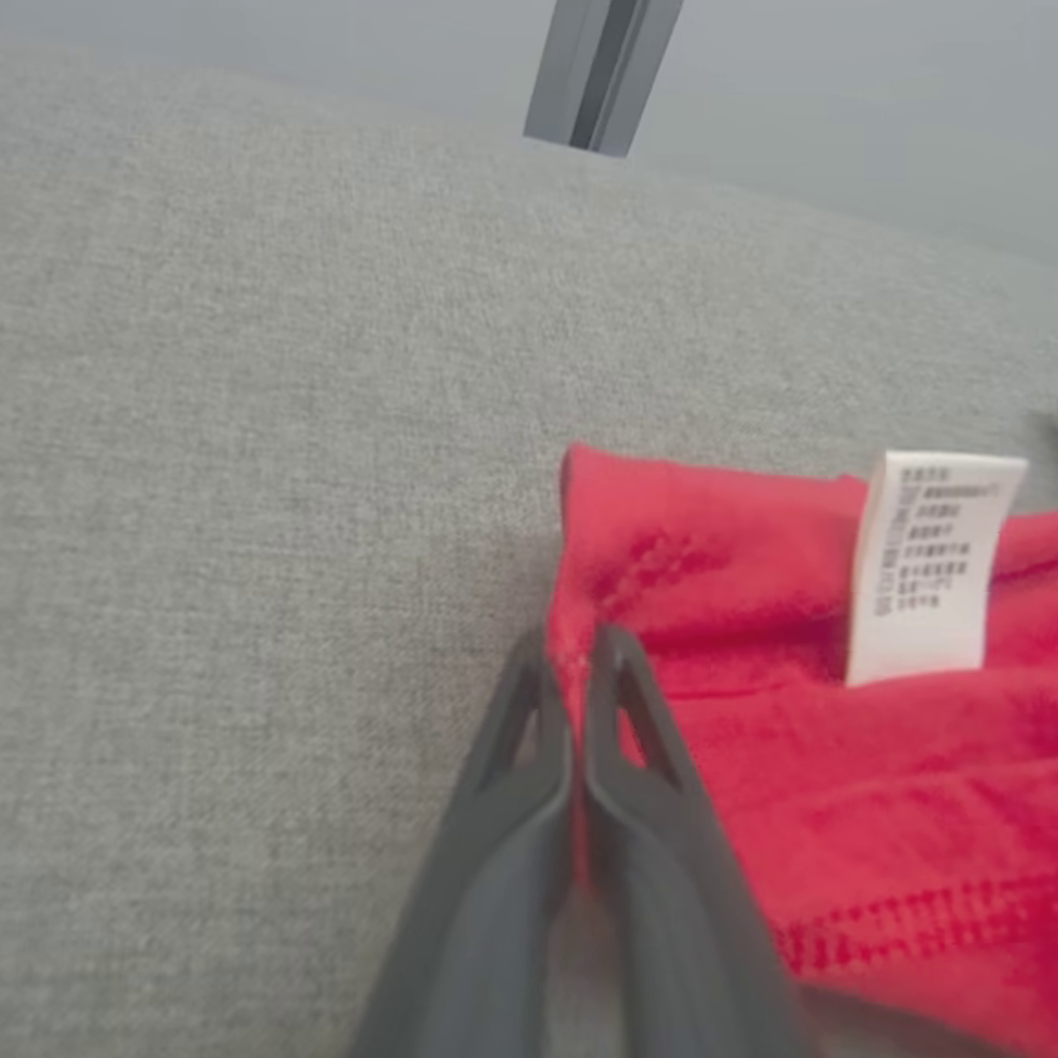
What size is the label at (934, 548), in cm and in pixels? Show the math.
Physical size ≈ 3.1 cm
Opposite edges: (911, 675), (952, 454)
Size in pixels = sqrt((952 - 911)^2 + (675 - 454)^2) = 225 px
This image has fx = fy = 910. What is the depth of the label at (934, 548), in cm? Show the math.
Depth = focal length * physical size / size in pixels = 910 * 3.1 / 225 = 12.5 cm
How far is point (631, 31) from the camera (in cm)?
52.9
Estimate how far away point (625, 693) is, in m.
0.089
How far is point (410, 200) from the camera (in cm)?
22.7
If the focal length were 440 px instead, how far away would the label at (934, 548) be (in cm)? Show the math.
Depth = focal length * physical size / size in pixels = 440 * 3.1 / 225 = 6.1 cm
